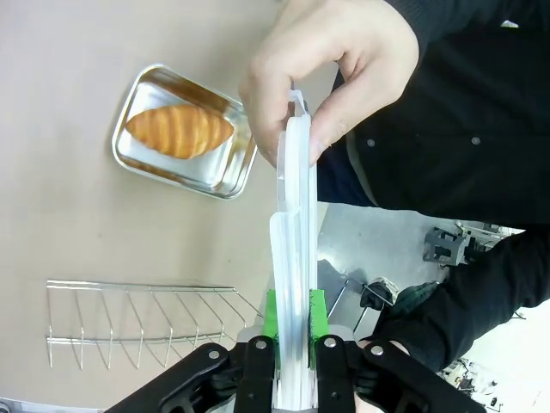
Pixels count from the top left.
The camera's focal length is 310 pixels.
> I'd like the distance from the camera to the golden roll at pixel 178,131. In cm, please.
Around 36cm.
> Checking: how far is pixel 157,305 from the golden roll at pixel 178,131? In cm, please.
approx 25cm
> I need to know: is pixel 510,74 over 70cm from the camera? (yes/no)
No.
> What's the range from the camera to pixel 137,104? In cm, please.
Looks like 35cm.
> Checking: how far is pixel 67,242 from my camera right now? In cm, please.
Approximately 33cm.
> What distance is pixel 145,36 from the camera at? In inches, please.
Depth: 13in.
